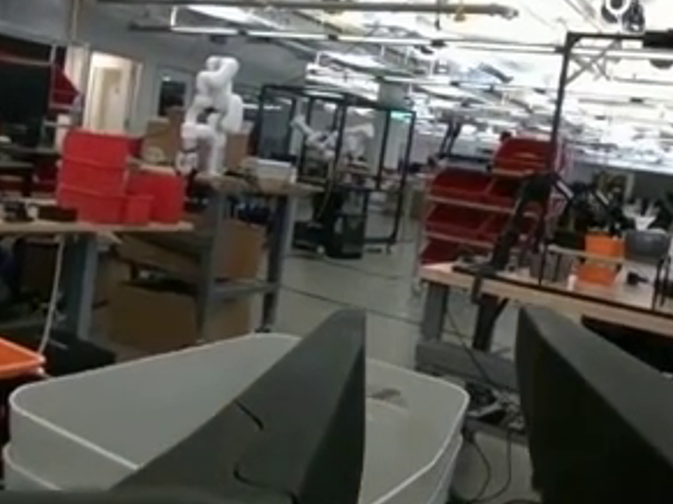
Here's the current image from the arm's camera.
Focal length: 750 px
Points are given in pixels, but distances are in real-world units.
- distance between point 142,283 and point 470,202: 2.0 m
- point 521,52 camera depth: 4.7 m
- depth of point 206,17: 4.9 m
- nearer of point 75,241 and point 470,202: point 75,241
